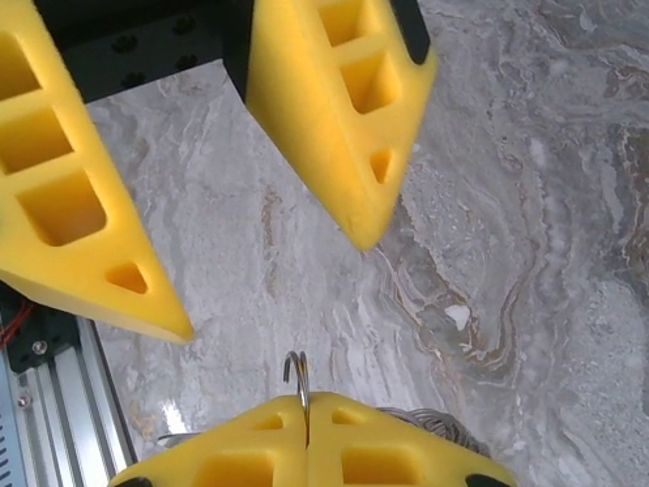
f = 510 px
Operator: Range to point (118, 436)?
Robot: 43.5 cm, roughly.
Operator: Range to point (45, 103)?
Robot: 7.6 cm, roughly.
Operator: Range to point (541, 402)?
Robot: 38.5 cm, roughly.
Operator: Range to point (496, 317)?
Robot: 42.0 cm, roughly.
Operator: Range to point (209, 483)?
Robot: 7.2 cm, roughly.
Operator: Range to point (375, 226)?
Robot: 9.9 cm, roughly.
